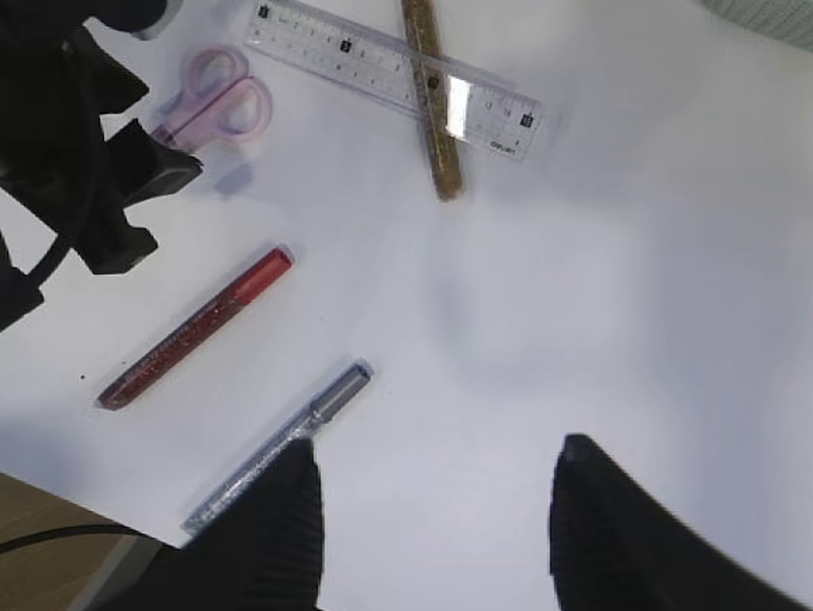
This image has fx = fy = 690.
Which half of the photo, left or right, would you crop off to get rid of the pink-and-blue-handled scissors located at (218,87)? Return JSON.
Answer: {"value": "left"}
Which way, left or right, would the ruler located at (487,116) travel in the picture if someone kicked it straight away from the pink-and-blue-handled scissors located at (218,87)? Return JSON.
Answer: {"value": "right"}
